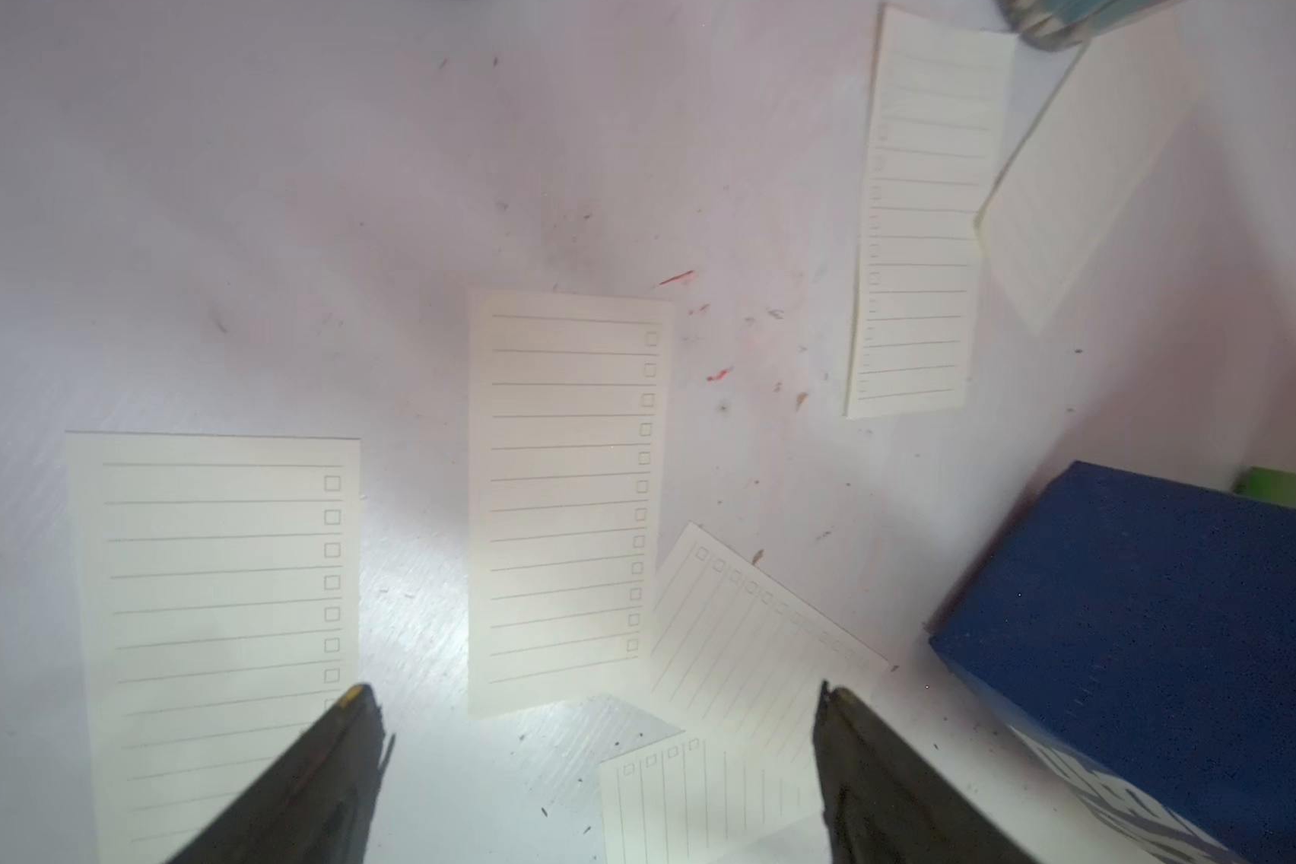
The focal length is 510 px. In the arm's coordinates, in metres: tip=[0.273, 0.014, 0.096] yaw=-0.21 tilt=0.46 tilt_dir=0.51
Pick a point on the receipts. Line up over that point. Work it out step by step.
Receipts: pixel (563, 500)
Going straight down, the gripper lands at: (505, 541)
Error right in the picture ≈ 0.021 m
Error up in the picture ≈ 0.012 m
Picture right, in the arm's axes = (cos(yaw), sin(yaw)) = (cos(-0.21), sin(-0.21)) = (0.978, -0.208)
Picture up, in the arm's axes = (-sin(yaw), cos(yaw)) = (0.208, 0.978)
Move = error right × picture right + error up × picture up = 0.021 × (0.978, -0.208) + 0.012 × (0.208, 0.978) = (0.023, 0.007) m
Target = tip + move = (0.273, 0.014) + (0.023, 0.007) = (0.296, 0.021) m
Distance to move = √(0.023² + 0.007²) = 0.024 m
Lined up already (within 0.02 m)? 0.024 ≥ 0.02, so no
